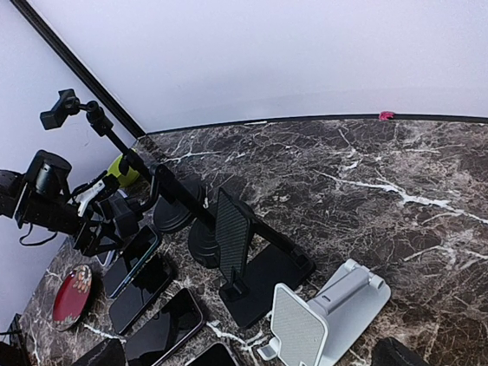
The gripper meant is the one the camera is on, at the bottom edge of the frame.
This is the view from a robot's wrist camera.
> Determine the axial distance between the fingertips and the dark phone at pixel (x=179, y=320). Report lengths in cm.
20.9 centimetres
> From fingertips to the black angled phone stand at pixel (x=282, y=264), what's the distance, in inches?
10.2 inches
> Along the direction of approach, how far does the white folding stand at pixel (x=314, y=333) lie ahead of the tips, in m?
0.093 metres
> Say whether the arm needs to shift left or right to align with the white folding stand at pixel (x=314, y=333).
Right
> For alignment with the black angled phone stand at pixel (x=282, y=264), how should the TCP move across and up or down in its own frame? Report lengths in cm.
Right by 4.0 centimetres; down by 12.2 centimetres
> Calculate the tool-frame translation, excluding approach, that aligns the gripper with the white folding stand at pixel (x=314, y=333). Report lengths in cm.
Right by 5.2 centimetres; down by 9.7 centimetres
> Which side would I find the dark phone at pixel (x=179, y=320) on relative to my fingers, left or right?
Left
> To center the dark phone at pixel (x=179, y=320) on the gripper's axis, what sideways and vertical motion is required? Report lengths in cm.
Left by 9.2 centimetres; down by 20.8 centimetres
